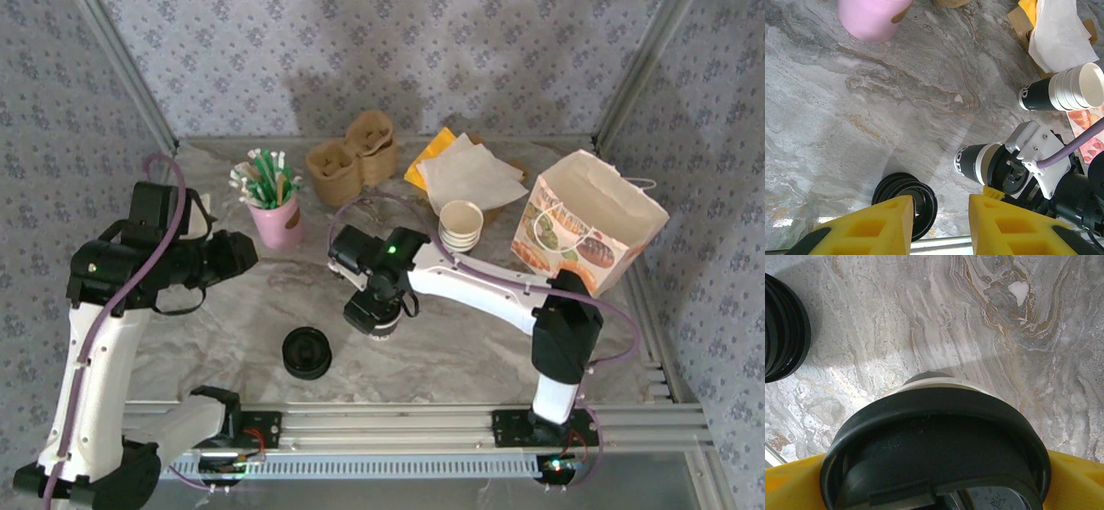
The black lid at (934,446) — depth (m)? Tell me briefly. Roughly 0.06 meters from the viewpoint.
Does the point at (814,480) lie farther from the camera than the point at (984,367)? no
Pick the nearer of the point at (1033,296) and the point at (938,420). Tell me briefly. The point at (938,420).
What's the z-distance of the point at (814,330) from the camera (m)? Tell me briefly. 0.19 meters from the camera.
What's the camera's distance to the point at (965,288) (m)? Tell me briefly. Approximately 0.19 meters.
